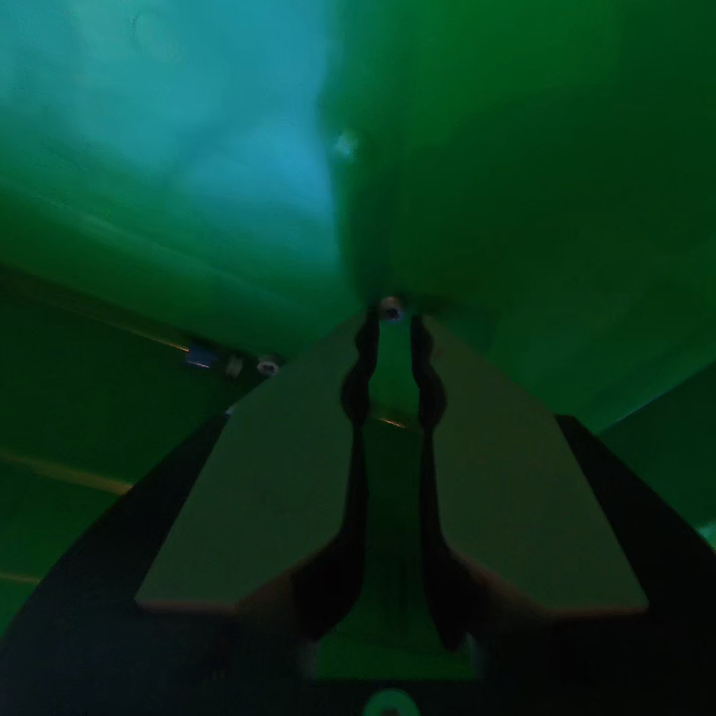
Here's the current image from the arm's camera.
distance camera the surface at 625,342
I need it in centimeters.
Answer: 15.3 cm
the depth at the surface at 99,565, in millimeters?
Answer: 71 mm
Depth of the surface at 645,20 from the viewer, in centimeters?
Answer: 9.3 cm
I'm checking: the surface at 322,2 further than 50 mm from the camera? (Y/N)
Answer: Y
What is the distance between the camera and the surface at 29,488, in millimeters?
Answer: 137 mm
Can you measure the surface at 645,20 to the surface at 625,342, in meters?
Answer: 0.089 m
